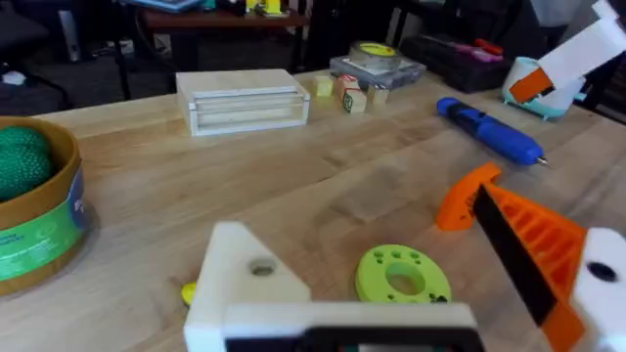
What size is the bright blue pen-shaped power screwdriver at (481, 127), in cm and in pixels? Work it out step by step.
Physical span ~ 20.8 cm
Edges: (437, 104), (547, 162)
Span in the image = sqrt((547 - 437)**2 + (162 - 104)**2) = 124 px
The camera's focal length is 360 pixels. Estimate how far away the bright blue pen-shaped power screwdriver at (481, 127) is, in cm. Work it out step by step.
Distance from the camera = focal length * physical span / span in the image = 360 * 20.8 / 124 = 60.4 cm
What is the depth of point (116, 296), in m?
0.303
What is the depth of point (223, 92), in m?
0.530
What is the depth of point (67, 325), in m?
0.278
